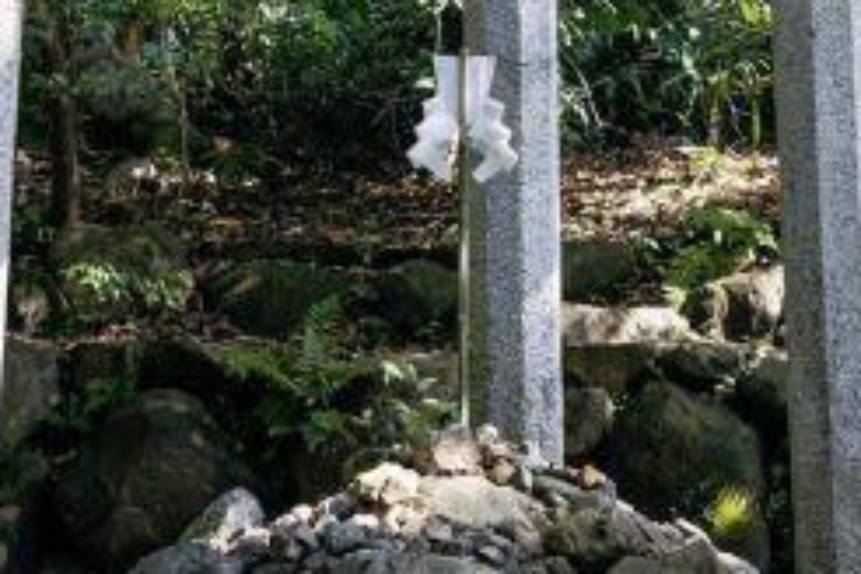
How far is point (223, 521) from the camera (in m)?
8.680
